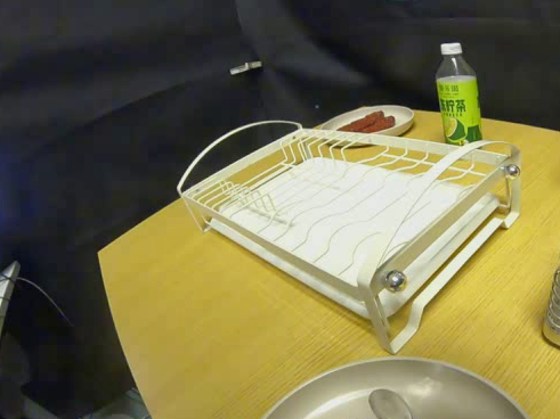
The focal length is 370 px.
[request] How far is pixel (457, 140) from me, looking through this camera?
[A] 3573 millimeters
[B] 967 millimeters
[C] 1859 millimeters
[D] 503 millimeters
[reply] D
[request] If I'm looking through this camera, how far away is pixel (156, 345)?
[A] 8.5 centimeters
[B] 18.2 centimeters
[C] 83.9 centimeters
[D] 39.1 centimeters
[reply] D
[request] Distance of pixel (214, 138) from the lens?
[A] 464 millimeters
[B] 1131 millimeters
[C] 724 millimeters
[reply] B
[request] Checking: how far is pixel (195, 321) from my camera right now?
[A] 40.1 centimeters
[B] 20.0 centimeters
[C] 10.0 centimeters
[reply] A
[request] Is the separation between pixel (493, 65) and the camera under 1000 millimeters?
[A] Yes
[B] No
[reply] A
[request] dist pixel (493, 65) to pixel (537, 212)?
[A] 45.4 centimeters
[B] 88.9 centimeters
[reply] A
